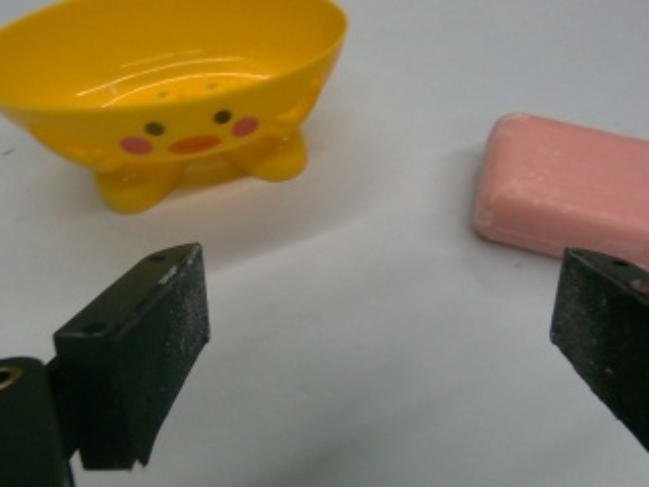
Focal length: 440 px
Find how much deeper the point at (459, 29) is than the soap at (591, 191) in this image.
roughly 10.9 centimeters

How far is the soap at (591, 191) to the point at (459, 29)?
roughly 15.5 centimeters

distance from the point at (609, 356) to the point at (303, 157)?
roughly 14.1 centimeters

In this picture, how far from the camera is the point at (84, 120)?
roughly 13.1 centimeters

